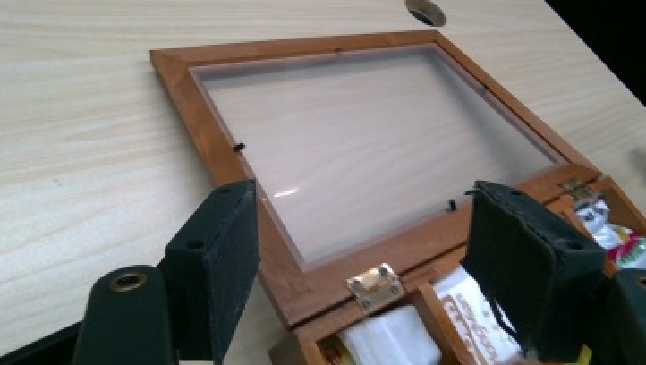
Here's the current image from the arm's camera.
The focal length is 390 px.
[request] Judging from the image, how far is the spot at (27, 246) from the spot at (63, 217) (centimeters)? A rough figure will do.
[reply] about 2 cm
[request] Which one is closer up, the spot at (183, 33) or the spot at (63, 217)?
[reply] the spot at (63, 217)
[request] Measured from the camera, is the spot at (578, 339) farther than the spot at (346, 280)?
[reply] nope
[request] the spot at (27, 246) or the spot at (571, 79) nearer to camera
[reply] the spot at (27, 246)
[request] Give me the direct distance from the spot at (346, 280) to the spot at (593, 326). Measure in centimeters. A rough figure will do.
[reply] about 11 cm
[request] Can you measure the spot at (183, 33) to the spot at (571, 79) (centimeters)? A rough figure will do.
[reply] about 42 cm
[request] Determine whether the spot at (593, 326) is located at a distance greater than 5 cm from the camera.
[reply] yep
